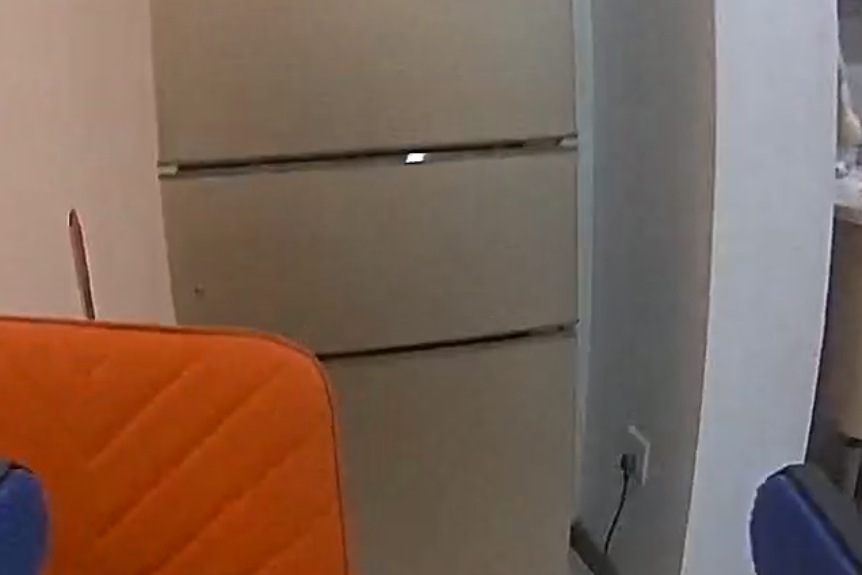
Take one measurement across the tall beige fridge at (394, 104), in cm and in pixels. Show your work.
Actual span ~ 50.5 cm
Edges: (159, 118), (573, 95)
Span in pixels = sqrt((573 - 159)**2 + (118 - 95)**2) = 415 px
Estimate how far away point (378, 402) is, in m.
1.044
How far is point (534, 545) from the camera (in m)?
1.124
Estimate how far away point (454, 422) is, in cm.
106.6
